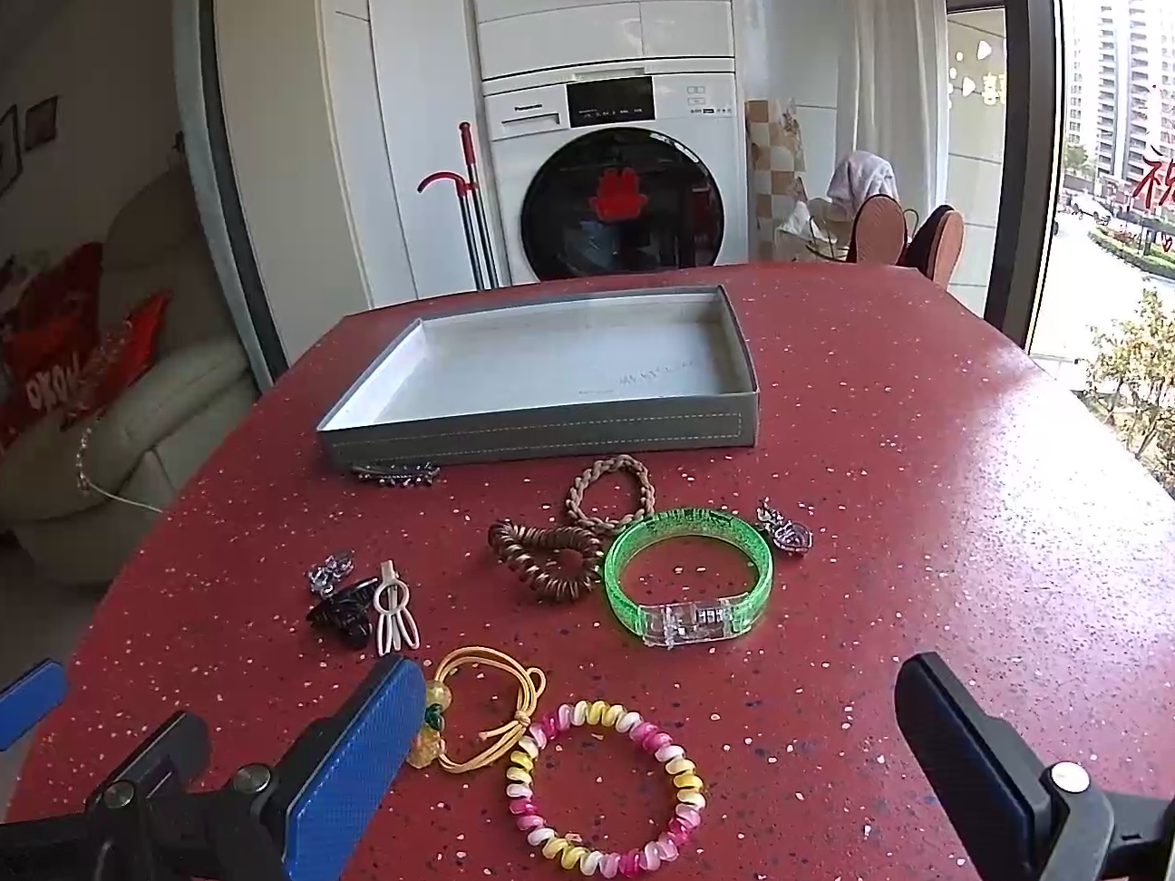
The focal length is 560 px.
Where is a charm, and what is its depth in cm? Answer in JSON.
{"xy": [791, 537], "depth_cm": 26.3}
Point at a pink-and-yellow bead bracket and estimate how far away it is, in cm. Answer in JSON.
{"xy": [589, 713], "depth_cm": 19.4}
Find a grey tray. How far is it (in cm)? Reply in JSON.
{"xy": [594, 370], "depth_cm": 41.8}
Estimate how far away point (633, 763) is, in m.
0.185
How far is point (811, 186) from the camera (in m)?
1.274
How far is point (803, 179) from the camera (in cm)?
126.3
